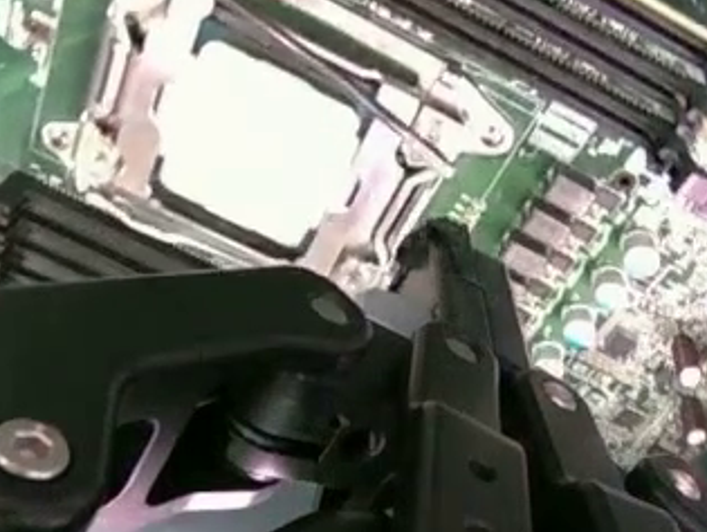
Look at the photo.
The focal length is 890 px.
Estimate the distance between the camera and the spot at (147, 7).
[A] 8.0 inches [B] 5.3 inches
[A]

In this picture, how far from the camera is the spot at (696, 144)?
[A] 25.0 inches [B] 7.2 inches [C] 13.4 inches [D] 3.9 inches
[B]

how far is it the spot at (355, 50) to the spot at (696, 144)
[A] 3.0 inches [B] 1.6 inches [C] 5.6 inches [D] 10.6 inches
[A]

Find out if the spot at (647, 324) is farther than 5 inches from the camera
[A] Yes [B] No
[A]

